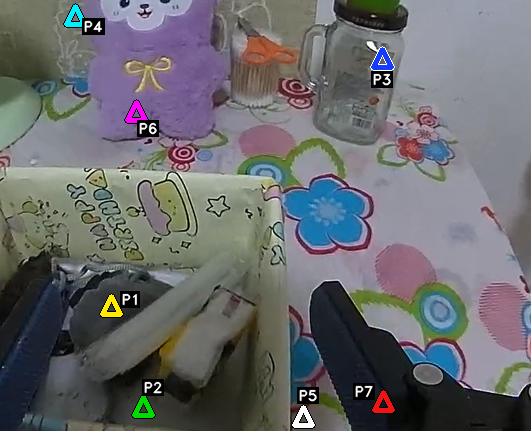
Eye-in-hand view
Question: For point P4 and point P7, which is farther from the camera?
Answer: Point P4

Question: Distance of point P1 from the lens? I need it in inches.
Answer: 8.9 inches

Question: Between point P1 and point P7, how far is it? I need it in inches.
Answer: 7.3 inches

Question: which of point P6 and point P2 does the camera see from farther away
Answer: Point P6

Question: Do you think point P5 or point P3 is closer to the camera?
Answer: Point P5

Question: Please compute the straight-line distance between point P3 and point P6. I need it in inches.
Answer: 9.5 inches

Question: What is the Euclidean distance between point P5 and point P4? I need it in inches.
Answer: 19.3 inches

